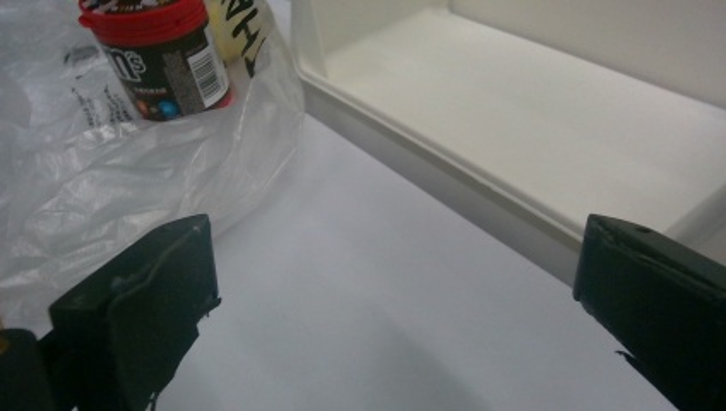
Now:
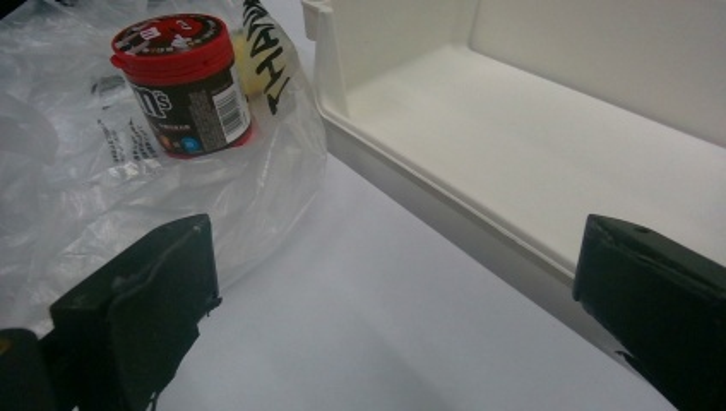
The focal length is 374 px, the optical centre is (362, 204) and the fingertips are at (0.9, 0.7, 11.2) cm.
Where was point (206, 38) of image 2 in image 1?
out of view
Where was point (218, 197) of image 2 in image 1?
[195, 154]
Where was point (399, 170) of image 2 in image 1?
[383, 130]
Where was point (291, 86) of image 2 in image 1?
[267, 45]
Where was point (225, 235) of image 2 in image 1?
[203, 188]
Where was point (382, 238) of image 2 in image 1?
[364, 193]
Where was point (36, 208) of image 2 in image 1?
[12, 172]
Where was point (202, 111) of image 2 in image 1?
[177, 73]
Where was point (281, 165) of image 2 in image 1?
[258, 120]
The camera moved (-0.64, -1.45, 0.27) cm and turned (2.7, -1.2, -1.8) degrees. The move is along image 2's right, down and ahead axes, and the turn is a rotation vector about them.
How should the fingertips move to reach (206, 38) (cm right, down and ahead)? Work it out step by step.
Same point in image 1: out of view, so can't triangulate
Depth ≈ 21.0 cm
Right of the camera = (x - centre x) * depth / focal length = (206 - 362) * 21.0 / 374 = -8.8 cm
Down from the camera = (y - centre y) * depth / focal length = (38 - 204) * 21.0 / 374 = -9.3 cm
Offset = (right, down, depth) - fingertips = (-8.8, -9.3, 21.0) - (0.9, 0.7, 11.2) = (-9.7, -10.0, 9.8) cm
Between the fingers? no
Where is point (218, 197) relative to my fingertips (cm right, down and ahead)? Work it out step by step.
Same point in image 1: (195, 154)
Lens distortion: small
Corrected for the turn = (195, 154) rotated by (-2.7, 1.2, 1.8) degrees = (207, 167)
Disparity in y = 167 - 197 = -30 px
Pixels from centre = 167 - 204 = -37 px
Depth = (focal length * move down - pixels from centre * move ahead) / disparity = (374 * (-1.45) - (-37) * 0.27) / (-30) = (-542.3 - (-9.99)) / (-30) = -532.31 / (-30) = 17.7 cm
Right of the camera = (x - centre x) * depth / focal length = (218 - 362) * 17.7 / 374 = -6.8 cm
Down from the camera = (y - centre y) * depth / focal length = (197 - 204) * 17.7 / 374 = -0.3 cm
Offset = (right, down, depth) - fingertips = (-6.8, -0.3, 17.7) - (0.9, 0.7, 11.2) = (-7.7, -1.0, 6.5) cm
Between the fingers? no
